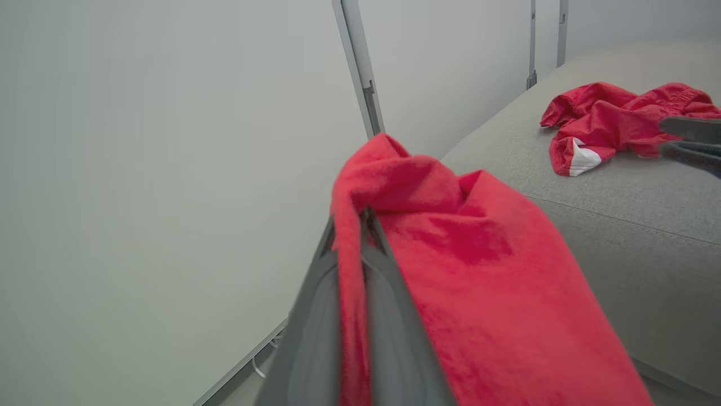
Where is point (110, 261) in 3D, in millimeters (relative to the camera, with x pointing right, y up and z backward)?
(-392, -107, -420)

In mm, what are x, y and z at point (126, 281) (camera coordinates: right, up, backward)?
(-383, -143, -440)

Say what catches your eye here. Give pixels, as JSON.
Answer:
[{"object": "red garment", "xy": [479, 282]}]

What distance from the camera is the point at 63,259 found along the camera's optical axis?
38.0cm

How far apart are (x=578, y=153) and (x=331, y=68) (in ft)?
1.636

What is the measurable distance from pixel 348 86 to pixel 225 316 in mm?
583

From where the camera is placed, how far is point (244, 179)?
53.9cm

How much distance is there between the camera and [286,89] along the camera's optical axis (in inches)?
22.15

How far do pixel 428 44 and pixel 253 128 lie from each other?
600 mm

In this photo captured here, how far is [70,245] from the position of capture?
1.255ft

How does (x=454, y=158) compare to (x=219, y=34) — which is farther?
(x=454, y=158)

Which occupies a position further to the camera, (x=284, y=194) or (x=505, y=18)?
(x=505, y=18)

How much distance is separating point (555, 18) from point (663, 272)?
137.9 centimetres

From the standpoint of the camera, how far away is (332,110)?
0.645 m

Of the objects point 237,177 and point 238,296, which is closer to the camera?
point 237,177

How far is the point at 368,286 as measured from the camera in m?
0.073

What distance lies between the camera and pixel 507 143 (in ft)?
1.742

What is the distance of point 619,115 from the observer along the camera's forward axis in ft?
1.216
